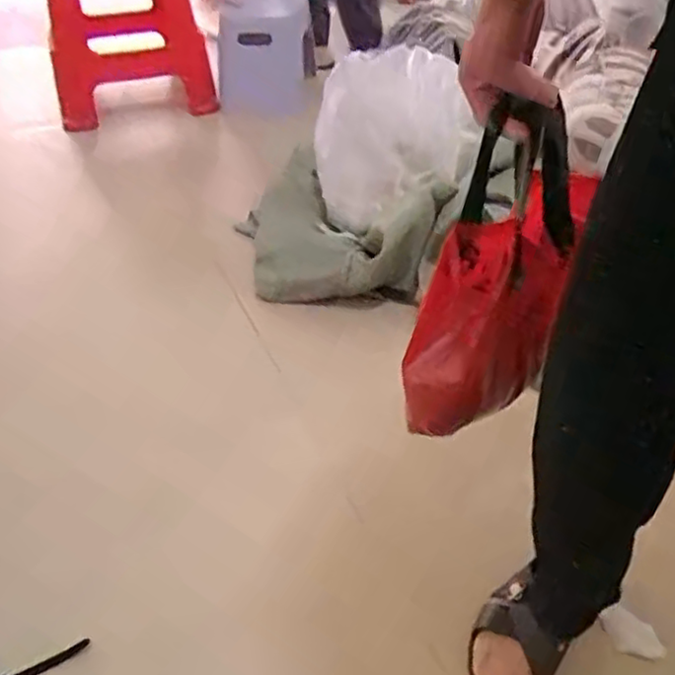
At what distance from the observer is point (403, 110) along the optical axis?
46.62 inches

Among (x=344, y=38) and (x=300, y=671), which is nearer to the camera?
(x=300, y=671)

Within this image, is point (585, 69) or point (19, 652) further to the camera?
point (585, 69)

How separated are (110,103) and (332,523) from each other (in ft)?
4.001

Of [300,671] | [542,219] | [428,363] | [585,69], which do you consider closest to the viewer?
[542,219]

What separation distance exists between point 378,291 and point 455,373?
1.518 feet

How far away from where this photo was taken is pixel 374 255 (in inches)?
43.60

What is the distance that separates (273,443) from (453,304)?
1.689 ft

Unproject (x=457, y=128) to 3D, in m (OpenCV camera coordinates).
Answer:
(0.204, -0.355, 1.155)

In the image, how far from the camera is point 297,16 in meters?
2.177

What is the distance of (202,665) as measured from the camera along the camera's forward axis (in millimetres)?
1002

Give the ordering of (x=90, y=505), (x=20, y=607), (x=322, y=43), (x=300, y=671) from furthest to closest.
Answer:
(x=322, y=43) → (x=300, y=671) → (x=90, y=505) → (x=20, y=607)

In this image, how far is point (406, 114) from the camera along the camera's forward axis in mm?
1181

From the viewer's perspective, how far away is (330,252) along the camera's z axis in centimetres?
122.8

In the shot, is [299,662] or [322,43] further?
[322,43]

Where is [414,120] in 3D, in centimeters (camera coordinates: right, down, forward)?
(13.5, -37.6, 118.0)

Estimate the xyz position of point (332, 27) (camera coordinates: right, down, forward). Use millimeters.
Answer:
(-16, -898, 1967)

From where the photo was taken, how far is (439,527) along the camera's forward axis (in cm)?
118.5

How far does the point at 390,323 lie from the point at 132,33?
47.15 inches

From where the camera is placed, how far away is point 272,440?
107.4 cm

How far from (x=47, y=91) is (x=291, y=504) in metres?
2.034

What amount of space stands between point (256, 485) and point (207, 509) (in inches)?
3.33

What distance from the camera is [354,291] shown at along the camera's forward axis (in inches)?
43.53
